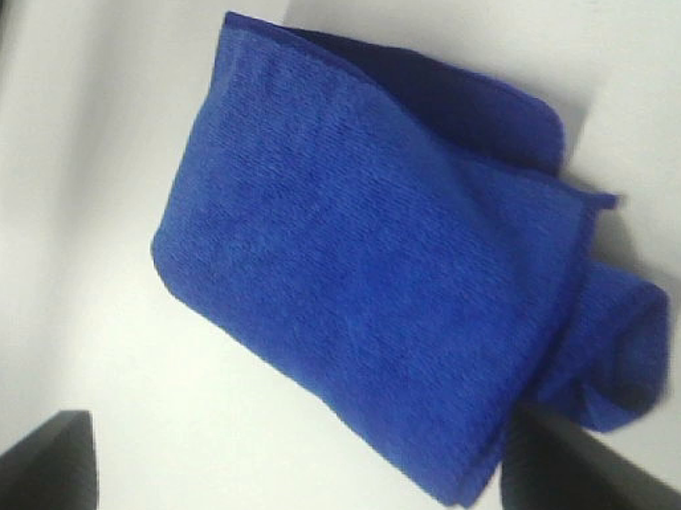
Please work out how wide the towel located at [371, 221] is.

121 millimetres

Okay, and how long is the towel located at [371, 221]?

185 millimetres

What's the distance to the towel located at [371, 221] from the camera position?

211 millimetres

